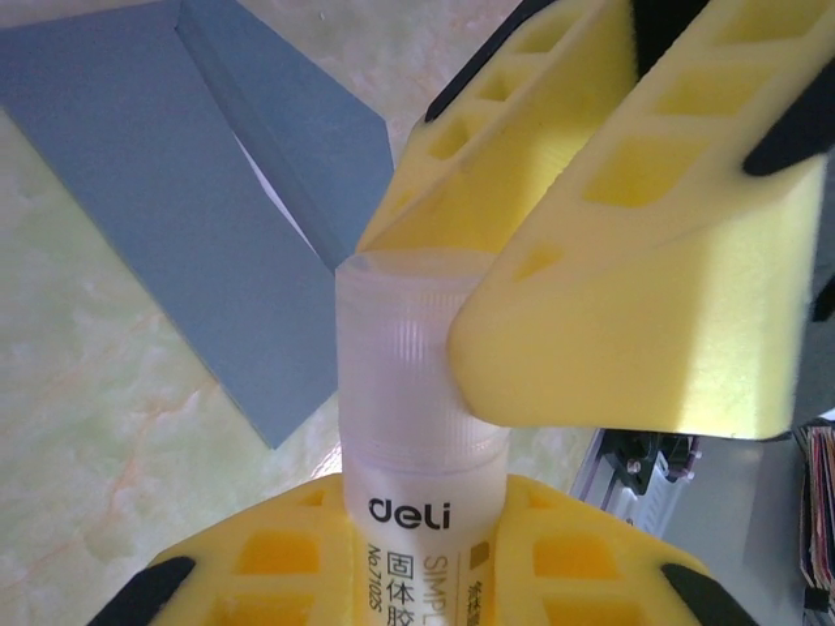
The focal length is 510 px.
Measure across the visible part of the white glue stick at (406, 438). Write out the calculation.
True span ~ 2.3 cm
Edge pixels: (341, 440), (509, 436)
Span in the image = sqrt((509 - 341)**2 + (440 - 436)**2) = 168 px
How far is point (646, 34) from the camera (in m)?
0.083
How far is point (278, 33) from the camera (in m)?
0.311
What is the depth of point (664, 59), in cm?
6.3
